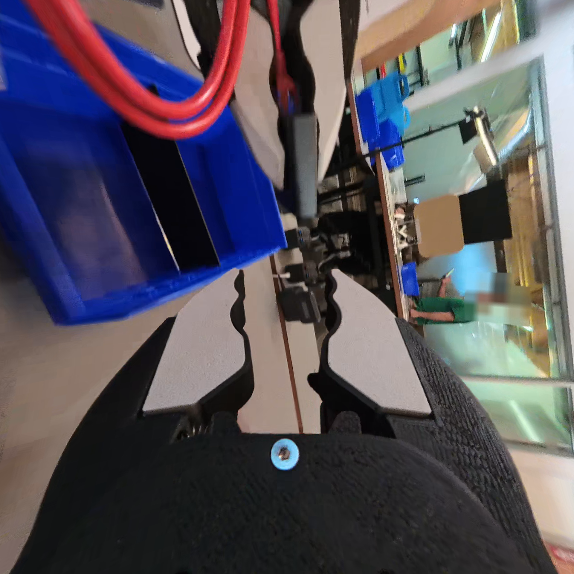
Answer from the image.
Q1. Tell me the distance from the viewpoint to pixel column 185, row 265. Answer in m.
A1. 0.326

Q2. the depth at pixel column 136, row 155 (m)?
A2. 0.292

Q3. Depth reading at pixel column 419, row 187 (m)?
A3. 3.388

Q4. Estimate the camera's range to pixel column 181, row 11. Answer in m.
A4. 0.392

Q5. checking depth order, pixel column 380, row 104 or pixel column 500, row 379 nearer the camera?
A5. pixel column 380, row 104

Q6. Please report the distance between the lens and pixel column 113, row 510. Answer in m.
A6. 0.043

